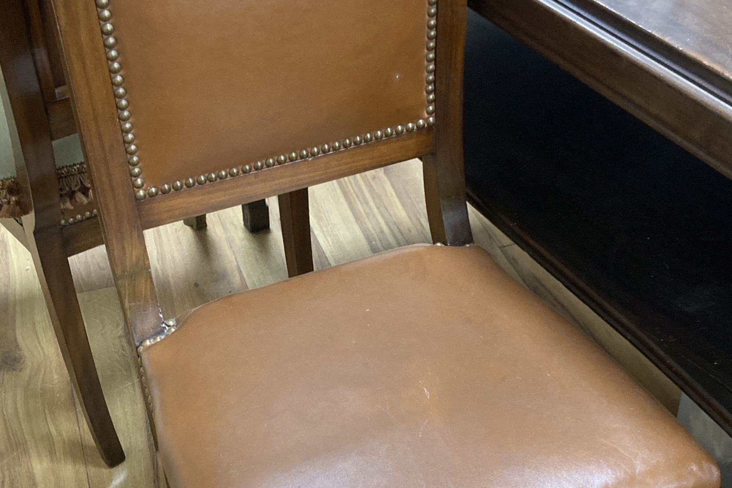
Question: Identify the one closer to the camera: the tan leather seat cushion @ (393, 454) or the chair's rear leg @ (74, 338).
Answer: The tan leather seat cushion

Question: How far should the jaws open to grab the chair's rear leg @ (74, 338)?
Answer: Approximately 0.04 meters

